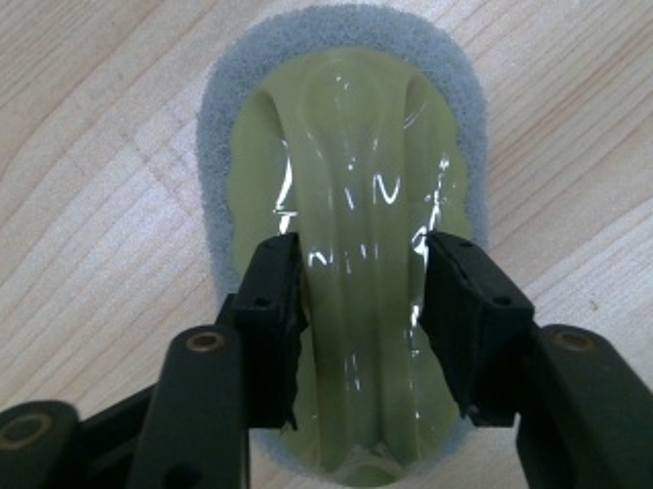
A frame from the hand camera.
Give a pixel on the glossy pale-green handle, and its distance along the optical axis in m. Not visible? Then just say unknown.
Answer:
<356, 184>, 0.092 meters
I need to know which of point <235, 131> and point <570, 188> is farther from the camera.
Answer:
point <570, 188>
